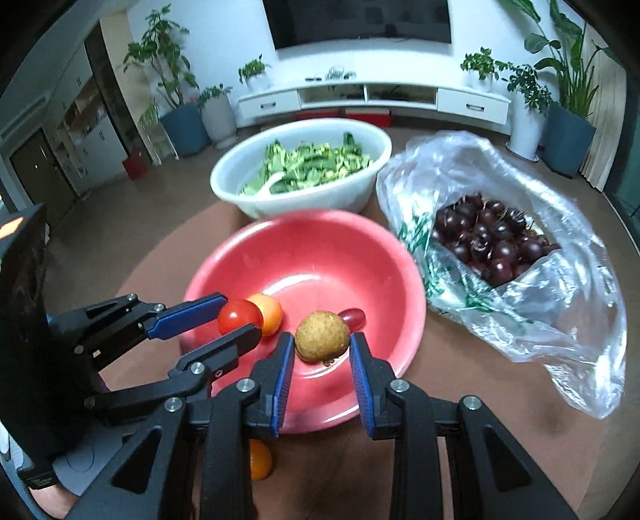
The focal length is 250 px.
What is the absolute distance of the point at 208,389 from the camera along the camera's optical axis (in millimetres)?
95

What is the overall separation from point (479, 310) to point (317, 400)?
0.136m

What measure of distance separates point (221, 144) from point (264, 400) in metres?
2.347

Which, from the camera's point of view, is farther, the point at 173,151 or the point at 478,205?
the point at 173,151

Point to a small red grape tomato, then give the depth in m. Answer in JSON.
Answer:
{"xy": [354, 317], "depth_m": 0.207}

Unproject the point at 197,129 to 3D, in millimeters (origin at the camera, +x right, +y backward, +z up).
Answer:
(-1143, -1750, 1374)

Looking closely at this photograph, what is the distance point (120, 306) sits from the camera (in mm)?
121

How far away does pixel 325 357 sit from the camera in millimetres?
116

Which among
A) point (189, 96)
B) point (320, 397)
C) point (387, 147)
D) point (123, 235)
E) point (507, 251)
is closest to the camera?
point (320, 397)

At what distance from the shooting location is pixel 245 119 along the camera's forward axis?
1862 millimetres

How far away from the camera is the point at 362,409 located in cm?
8.1

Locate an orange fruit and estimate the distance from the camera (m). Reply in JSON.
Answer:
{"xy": [270, 314], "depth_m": 0.205}

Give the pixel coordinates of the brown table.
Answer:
(533, 413)

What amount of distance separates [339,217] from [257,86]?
1960 millimetres

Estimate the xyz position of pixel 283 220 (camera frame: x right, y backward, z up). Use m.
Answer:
(-0.037, -0.239, 0.057)

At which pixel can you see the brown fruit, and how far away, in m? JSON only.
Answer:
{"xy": [322, 335], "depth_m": 0.114}

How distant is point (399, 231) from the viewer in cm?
20.2

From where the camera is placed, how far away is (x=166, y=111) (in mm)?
1627

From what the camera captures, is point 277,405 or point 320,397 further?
point 320,397

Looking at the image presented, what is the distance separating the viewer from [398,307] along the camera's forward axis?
0.570ft

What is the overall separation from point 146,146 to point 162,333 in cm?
299.4
